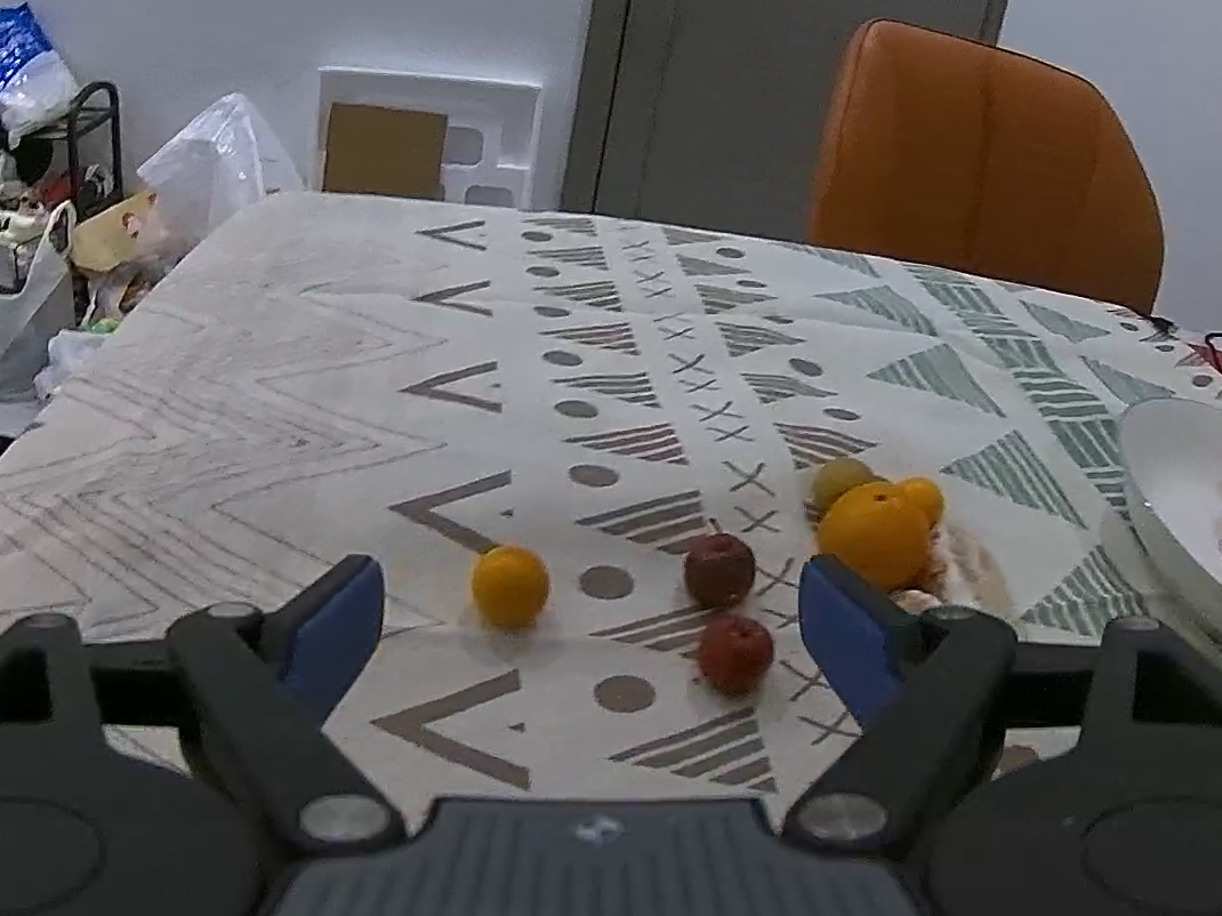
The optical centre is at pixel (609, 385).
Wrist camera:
how far is the red apple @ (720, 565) from the camera along each axis (x right, y down, z forward)? give three numbers in cm. -> (4.2, 6.7, 27.8)
